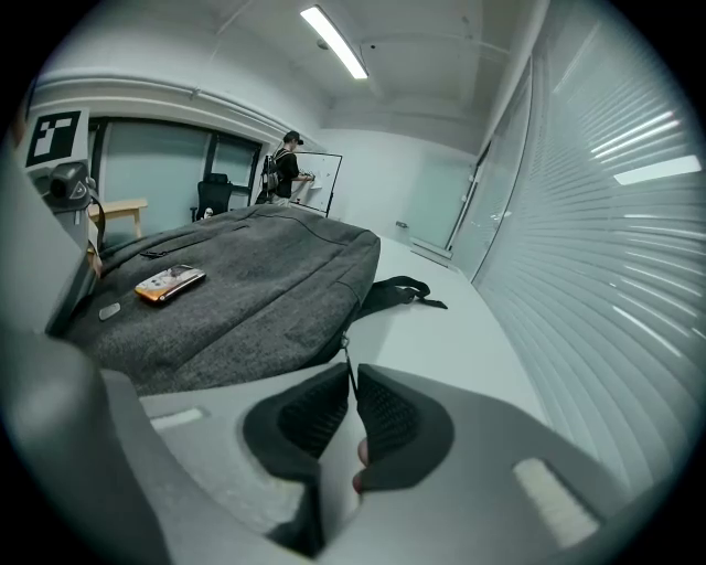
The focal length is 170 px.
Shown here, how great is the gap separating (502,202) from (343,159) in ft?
10.145

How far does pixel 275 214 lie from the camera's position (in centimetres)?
30.0

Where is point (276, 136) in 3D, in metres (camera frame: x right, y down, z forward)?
(-1.393, -2.530, 2.187)

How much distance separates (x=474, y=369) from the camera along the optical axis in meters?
0.189

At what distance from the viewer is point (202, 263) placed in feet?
0.529

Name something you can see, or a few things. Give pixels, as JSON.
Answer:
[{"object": "person", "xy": [290, 161]}]

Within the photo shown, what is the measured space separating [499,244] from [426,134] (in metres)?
2.802

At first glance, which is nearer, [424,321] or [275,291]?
[275,291]

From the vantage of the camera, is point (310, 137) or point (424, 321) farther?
point (310, 137)

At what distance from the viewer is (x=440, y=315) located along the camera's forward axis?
30.9 centimetres

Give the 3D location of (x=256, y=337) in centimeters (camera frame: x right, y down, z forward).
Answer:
(-6.5, 3.6, 9.6)

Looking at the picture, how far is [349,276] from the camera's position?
17.1 centimetres

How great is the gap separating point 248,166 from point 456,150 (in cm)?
366.4

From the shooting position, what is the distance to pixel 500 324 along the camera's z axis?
0.373 metres

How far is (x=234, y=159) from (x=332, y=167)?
1.877 m

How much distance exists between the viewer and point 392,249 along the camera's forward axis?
0.762 m

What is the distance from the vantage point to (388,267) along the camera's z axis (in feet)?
1.613

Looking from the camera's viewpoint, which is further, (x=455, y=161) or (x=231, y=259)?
(x=455, y=161)
